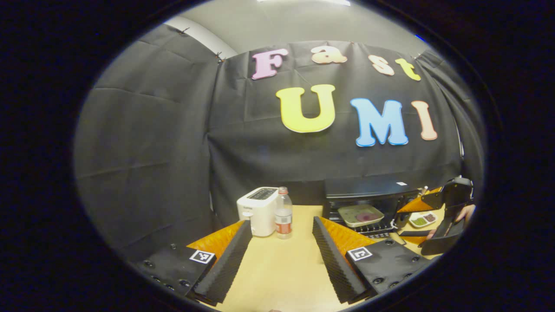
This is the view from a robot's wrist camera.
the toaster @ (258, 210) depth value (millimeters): 466
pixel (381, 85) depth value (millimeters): 618
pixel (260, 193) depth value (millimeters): 597
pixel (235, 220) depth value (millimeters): 947
